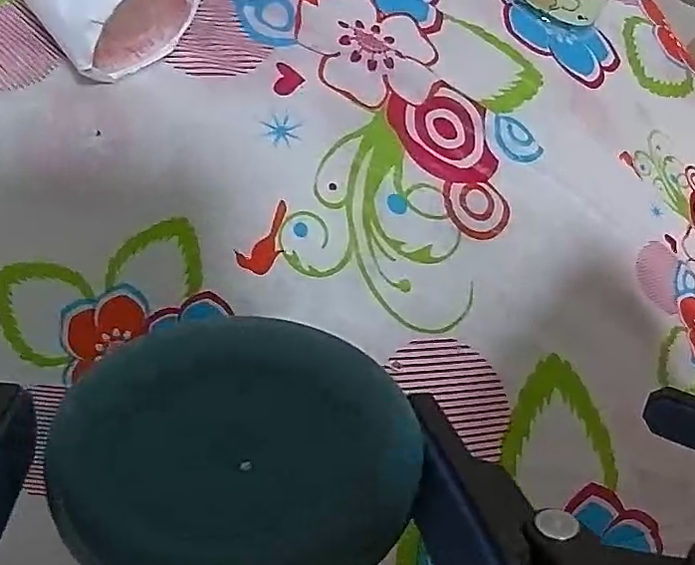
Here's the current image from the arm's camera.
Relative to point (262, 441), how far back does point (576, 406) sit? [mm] 143 mm
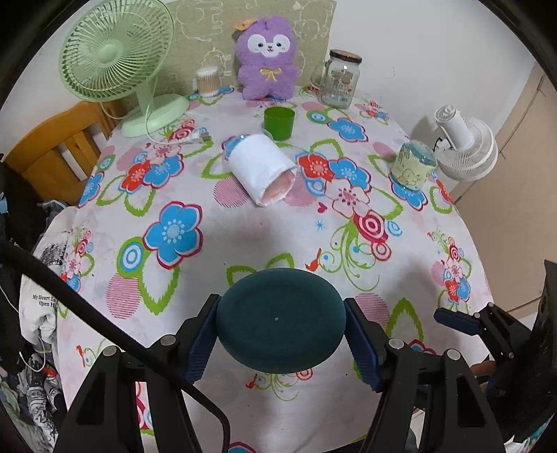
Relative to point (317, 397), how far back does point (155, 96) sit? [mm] 223 mm
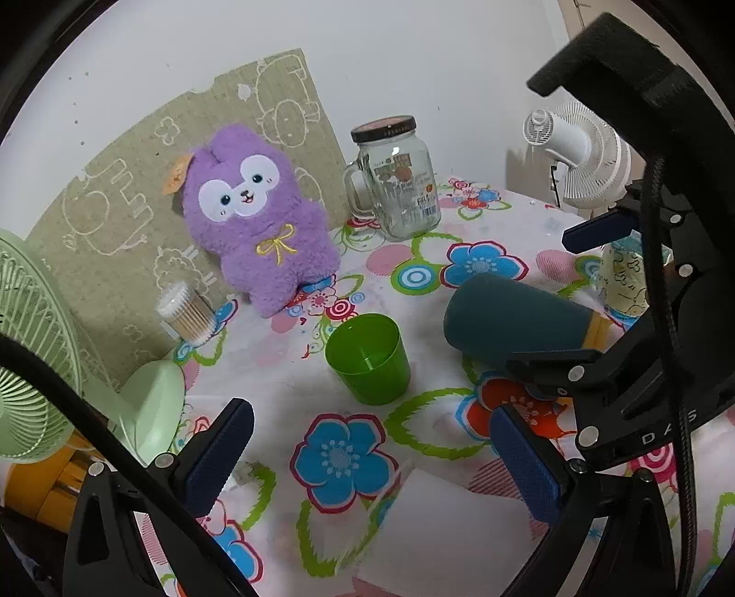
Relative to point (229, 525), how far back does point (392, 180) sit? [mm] 114 mm
